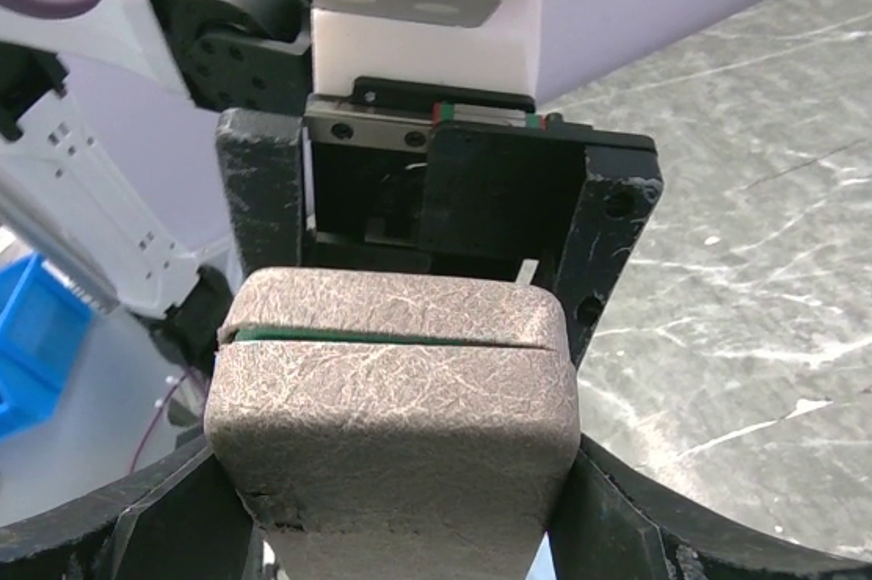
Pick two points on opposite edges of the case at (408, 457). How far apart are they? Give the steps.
True size ≈ 6.2 cm
Opposite edges: (211, 444), (568, 469)
Apparent size = √((568 − 211)² + (469 − 444)²) = 358 px
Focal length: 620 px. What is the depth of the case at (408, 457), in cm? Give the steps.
Depth = focal length × true size / apparent size = 620 × 6.2 / 358 = 10.7 cm
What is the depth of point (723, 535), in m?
0.078
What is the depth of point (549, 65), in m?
0.770
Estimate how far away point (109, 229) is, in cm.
47.7
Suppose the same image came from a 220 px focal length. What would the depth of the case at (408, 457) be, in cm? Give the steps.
Depth = focal length × true size / apparent size = 220 × 6.2 / 358 = 3.8 cm
